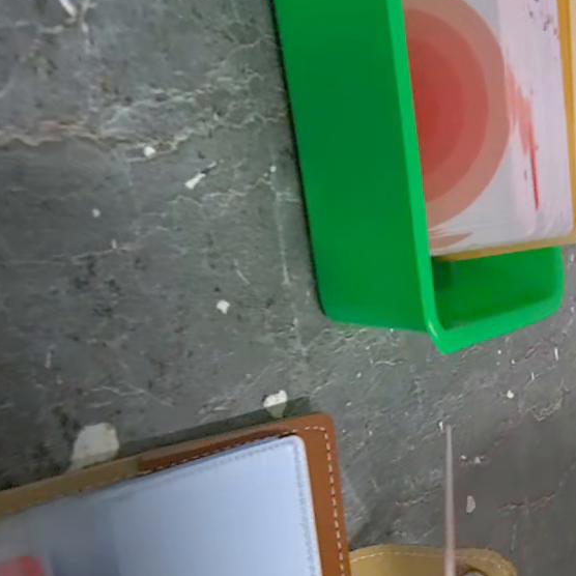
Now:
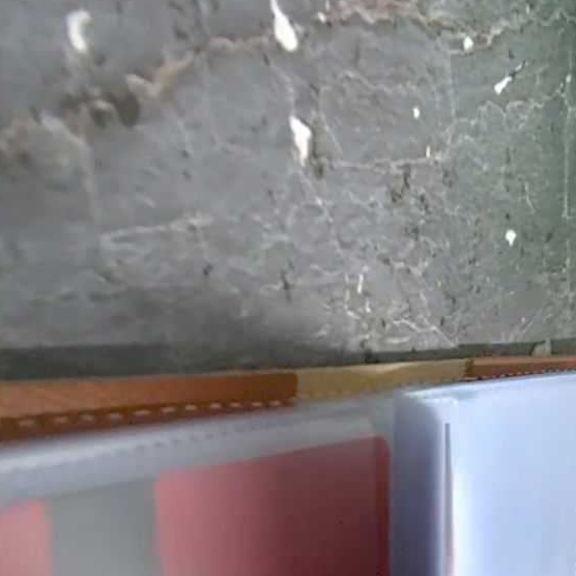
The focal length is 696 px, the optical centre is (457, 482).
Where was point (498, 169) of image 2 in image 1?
[200, 251]
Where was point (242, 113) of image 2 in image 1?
out of view
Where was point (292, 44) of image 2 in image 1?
out of view
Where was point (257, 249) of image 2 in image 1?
out of view
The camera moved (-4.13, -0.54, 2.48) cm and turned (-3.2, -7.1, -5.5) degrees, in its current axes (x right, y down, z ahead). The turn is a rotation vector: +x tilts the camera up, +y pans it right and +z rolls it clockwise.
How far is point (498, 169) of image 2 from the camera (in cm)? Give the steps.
Same point in image 1: (200, 251)
Lens distortion: small, but non-square pixels can throw off triangulation
Depth by eye ≈ 13.5 cm
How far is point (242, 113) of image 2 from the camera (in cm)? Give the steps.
Same point in image 1: out of view, so can't triangulate
Depth by eye ≈ 9.0 cm
